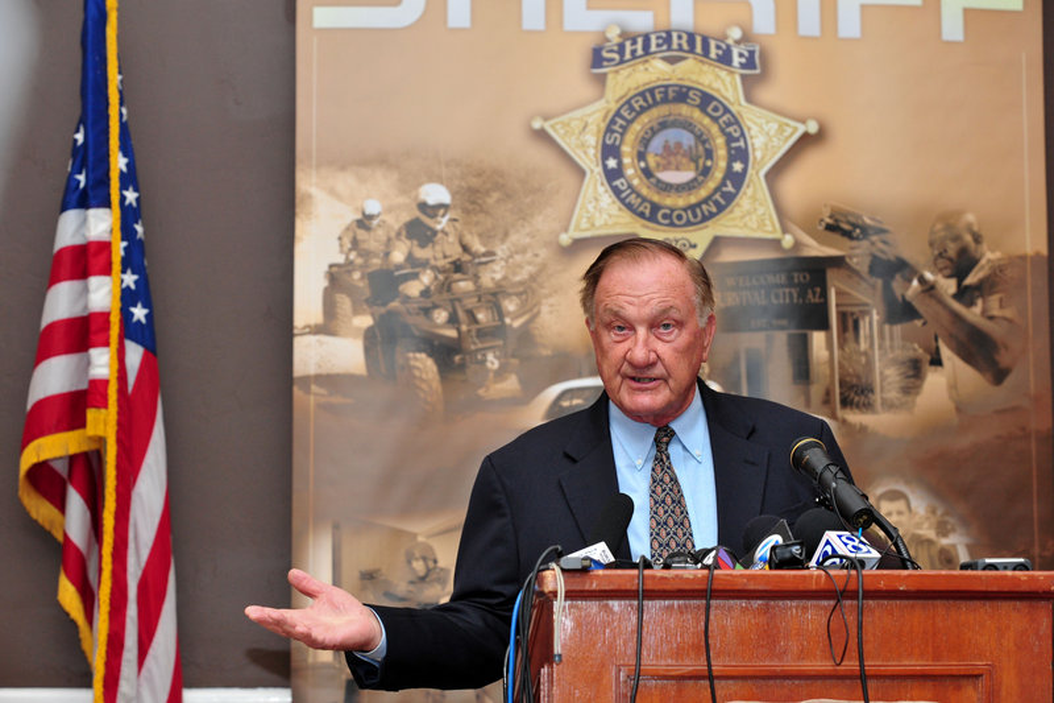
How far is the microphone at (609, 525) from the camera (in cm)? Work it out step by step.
Edges: (628, 495), (614, 557)
Real size across the view ≈ 7.4 cm
Apparent size = √((628 − 614)² + (557 − 495)²) = 64 px
Focal length ≈ 4380 px
Depth = focal length × real size ÷ apparent size = 4380 × 7.4 ÷ 64 = 506.4 cm
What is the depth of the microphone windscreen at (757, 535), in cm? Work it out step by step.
Edges: (742, 548), (780, 517)
Real size across the view ≈ 5.8 cm
Apparent size = √((780 − 742)² + (548 − 517)²) = 49 px
Depth = focal length × real size ÷ apparent size = 4380 × 5.8 ÷ 49 = 518.4 cm
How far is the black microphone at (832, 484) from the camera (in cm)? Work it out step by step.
Edges: (797, 441), (869, 528)
Real size across the view ≈ 13.1 cm
Apparent size = √((869 − 797)² + (528 − 441)²) = 113 px
Depth = focal length × real size ÷ apparent size = 4380 × 13.1 ÷ 113 = 507.8 cm
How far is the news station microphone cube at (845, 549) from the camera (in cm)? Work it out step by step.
Edges: (812, 555), (881, 557)
Real size across the view ≈ 7.8 cm
Apparent size = √((881 − 812)² + (557 − 555)²) = 69 px
Depth = focal length × real size ÷ apparent size = 4380 × 7.8 ÷ 69 = 495.1 cm
